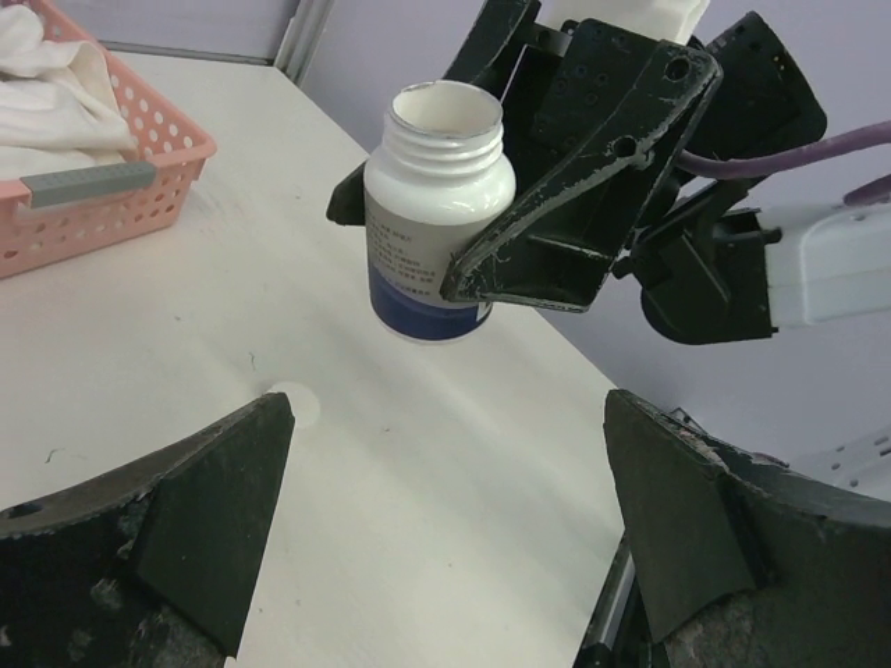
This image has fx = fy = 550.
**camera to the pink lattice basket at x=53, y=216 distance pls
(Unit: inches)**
about 12.6 inches

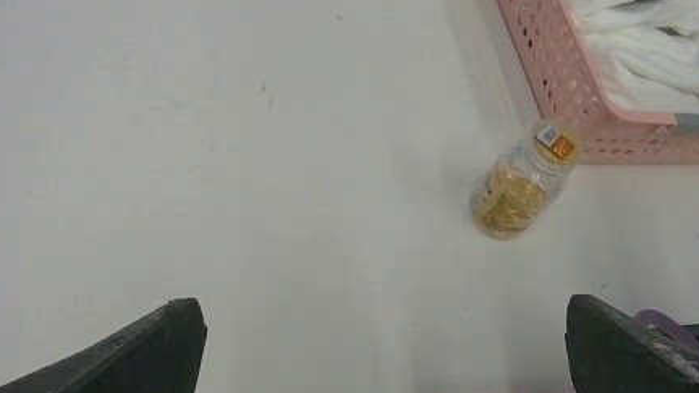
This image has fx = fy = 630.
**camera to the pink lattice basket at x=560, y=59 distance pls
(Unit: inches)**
about 21.0 inches

